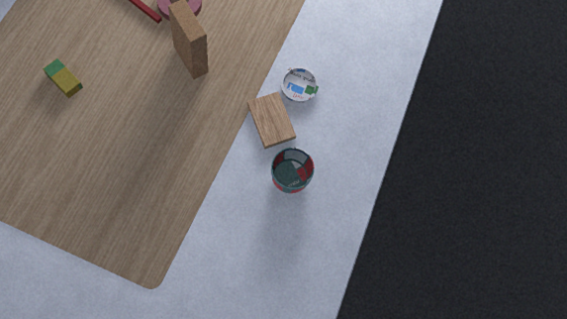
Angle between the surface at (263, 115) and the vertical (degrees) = 90 deg
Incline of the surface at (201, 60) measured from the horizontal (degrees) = 90 deg
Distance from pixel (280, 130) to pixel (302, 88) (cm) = 8.4cm
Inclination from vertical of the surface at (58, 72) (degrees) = 90 deg
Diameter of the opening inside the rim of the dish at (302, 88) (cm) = 5.2cm
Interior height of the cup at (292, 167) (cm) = 4.7cm
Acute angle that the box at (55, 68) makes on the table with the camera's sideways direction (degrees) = 45 deg
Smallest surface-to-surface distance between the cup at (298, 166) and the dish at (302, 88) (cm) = 9.2cm
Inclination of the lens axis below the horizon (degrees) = 72 deg
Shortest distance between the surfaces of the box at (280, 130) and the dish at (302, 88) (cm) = 0.7cm
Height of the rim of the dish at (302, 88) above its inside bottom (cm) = 1.0cm
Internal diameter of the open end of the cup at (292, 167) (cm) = 6.0cm
